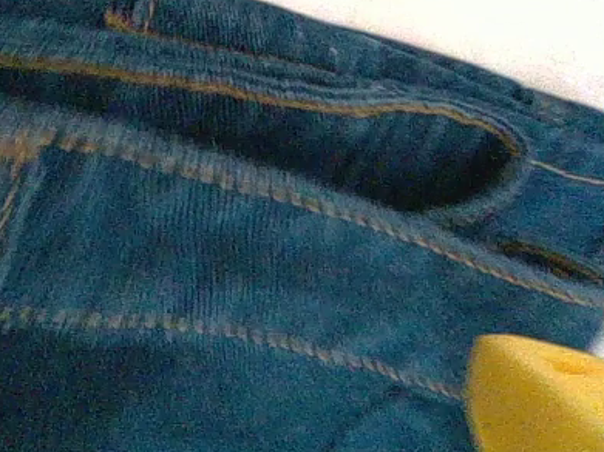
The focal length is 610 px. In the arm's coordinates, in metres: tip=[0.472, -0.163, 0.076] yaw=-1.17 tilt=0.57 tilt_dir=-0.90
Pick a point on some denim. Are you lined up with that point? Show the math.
Denim: at (226, 226)
Where the gripper would land: (155, 292)
Error right in the picture: about 0.014 m
Error up in the picture: about 0.012 m
Picture right, in the arm's axes = (cos(yaw), sin(yaw)) = (cos(-1.17), sin(-1.17)) = (0.390, -0.921)
Picture up, in the arm's axes = (-sin(yaw), cos(yaw)) = (0.921, 0.390)
Move = error right * picture right + error up * picture up = 0.014 * (0.390, -0.921) + 0.012 * (0.921, 0.390) = (0.017, -0.008) m
Goal = tip + move = (0.472, -0.163) + (0.017, -0.008) = (0.489, -0.171) m
Length of the move = sqrt(0.017^2 + (-0.008)^2) = 0.019 m
Lined up (within 0.02 m)? 0.019 < 0.02, so yes
